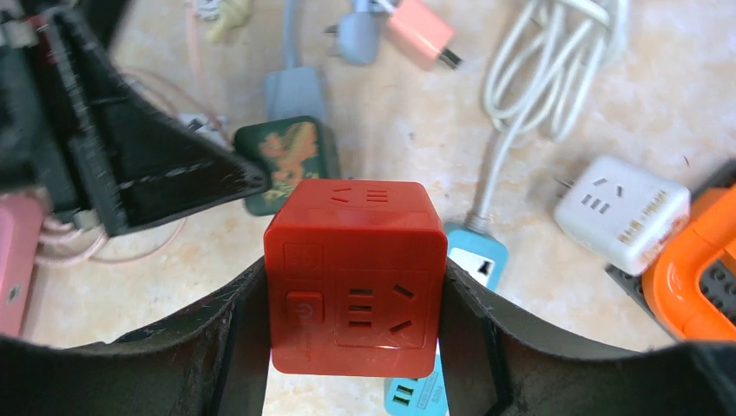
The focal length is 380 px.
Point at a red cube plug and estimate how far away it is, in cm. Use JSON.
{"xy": [355, 273], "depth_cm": 11.9}
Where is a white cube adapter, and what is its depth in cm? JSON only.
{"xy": [620, 211], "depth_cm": 23.8}
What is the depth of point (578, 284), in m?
0.307
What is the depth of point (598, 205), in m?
0.247
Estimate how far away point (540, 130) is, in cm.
29.8
